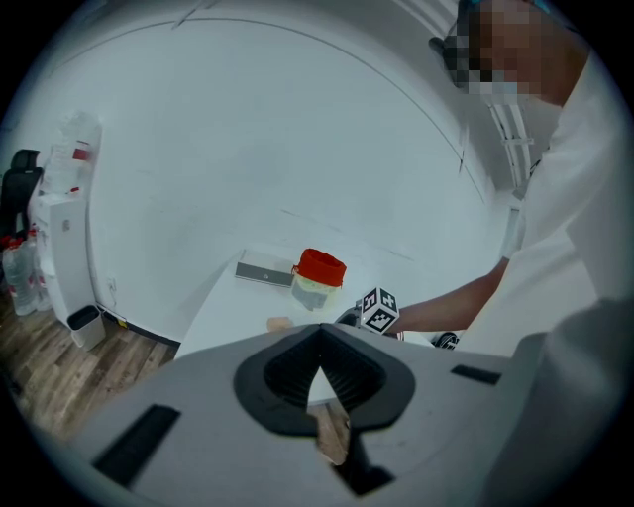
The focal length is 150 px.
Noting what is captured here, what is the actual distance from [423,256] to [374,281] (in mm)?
479

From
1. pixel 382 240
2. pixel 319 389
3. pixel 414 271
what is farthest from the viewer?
pixel 414 271

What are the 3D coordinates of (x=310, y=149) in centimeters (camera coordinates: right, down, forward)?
(-3.5, -48.8, 62.1)

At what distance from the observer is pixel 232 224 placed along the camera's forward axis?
0.629 metres

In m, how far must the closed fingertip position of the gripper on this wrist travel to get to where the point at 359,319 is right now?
0.297

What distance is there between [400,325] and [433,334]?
187.8cm

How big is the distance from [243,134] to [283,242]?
54.5cm

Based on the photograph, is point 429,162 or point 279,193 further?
point 429,162

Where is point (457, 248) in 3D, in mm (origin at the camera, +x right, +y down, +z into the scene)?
(1365, -45, 1158)

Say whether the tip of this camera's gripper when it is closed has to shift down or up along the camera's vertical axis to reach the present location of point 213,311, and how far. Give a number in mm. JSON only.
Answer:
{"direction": "down", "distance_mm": 106}

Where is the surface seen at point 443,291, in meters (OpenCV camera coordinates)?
(1.326, 0.414, 1.289)

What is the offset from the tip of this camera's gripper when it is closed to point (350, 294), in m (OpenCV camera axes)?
(0.174, 0.186, 0.713)

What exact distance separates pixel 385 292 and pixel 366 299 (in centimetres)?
5.1

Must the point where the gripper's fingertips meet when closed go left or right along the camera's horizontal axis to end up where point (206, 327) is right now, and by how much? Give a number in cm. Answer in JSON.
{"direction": "left", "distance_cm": 27.2}

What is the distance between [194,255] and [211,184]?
0.350 metres

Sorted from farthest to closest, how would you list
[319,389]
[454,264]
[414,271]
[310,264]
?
1. [454,264]
2. [414,271]
3. [310,264]
4. [319,389]

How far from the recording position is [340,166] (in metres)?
0.681

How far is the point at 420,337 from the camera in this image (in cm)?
56.6

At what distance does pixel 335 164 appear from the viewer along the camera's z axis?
2.202ft

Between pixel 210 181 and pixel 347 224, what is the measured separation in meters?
0.697

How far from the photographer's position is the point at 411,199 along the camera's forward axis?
0.845m

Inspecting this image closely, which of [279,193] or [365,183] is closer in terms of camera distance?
[279,193]

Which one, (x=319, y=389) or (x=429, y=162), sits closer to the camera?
(x=319, y=389)

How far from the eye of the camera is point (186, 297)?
64.5 centimetres

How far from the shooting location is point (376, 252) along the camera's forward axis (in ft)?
2.899

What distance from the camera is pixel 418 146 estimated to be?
29.38 inches

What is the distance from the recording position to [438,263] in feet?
3.679
